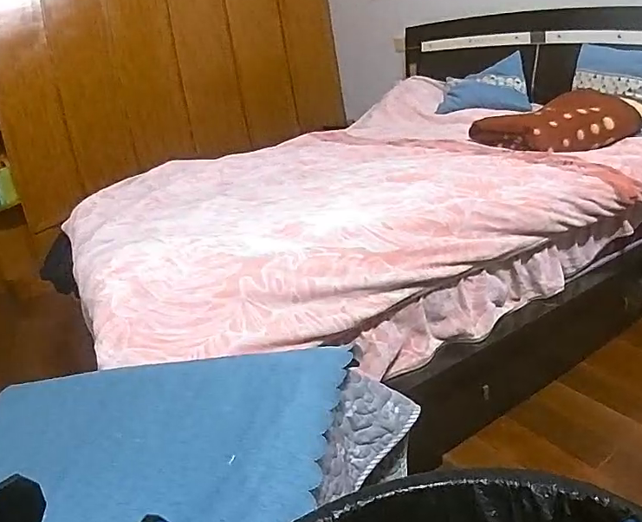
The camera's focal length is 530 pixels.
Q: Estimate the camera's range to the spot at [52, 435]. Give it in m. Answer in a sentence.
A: In camera coordinates, the spot at [52, 435] has a depth of 0.59 meters.
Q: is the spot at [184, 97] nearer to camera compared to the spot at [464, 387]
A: no
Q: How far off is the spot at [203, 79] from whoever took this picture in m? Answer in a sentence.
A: Seen from the camera, the spot at [203, 79] lies at a depth of 3.29 meters.
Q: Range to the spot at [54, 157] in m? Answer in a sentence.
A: The spot at [54, 157] is at a depth of 2.92 meters.
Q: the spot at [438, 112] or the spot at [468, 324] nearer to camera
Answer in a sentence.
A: Comparing the spot at [438, 112] and the spot at [468, 324], the smaller distance from the camera belongs to the spot at [468, 324].
